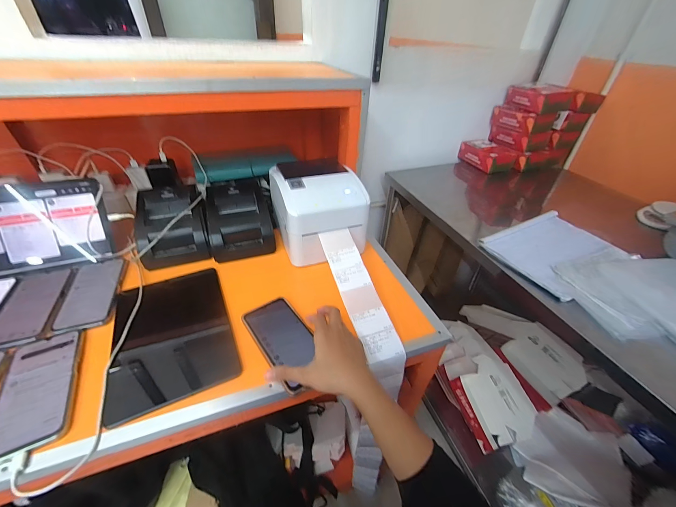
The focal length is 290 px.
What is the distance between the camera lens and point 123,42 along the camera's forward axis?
65.5 centimetres

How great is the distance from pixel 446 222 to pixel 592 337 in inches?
15.24

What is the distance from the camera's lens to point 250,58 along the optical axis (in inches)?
28.14

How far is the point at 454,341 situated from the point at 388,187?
2.335 feet

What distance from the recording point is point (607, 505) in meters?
0.79

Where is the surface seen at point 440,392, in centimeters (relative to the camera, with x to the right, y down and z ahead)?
(40.6, 55.1, 114.2)

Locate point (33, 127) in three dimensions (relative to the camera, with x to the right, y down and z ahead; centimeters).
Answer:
(-72.1, -29.9, 68.0)

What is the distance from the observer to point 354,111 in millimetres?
603

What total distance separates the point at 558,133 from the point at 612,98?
0.43m

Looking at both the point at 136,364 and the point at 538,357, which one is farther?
the point at 136,364

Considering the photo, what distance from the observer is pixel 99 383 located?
38.3cm

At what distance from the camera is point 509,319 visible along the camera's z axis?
3.773ft

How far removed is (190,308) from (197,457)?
1.521 feet

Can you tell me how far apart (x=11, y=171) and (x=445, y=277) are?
1553mm

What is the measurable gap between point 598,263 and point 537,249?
0.12 meters

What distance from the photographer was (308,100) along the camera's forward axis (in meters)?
0.59

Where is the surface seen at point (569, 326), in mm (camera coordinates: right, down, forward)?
(426, 134, 528)

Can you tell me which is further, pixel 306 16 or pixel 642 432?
pixel 642 432

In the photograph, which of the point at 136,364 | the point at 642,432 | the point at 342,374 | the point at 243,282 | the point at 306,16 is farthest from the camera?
the point at 136,364

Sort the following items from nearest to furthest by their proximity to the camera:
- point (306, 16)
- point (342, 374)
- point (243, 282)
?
point (342, 374) < point (243, 282) < point (306, 16)

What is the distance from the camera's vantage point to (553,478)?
35.10 inches

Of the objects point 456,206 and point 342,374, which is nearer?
point 342,374

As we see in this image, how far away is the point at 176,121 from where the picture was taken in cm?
82.3
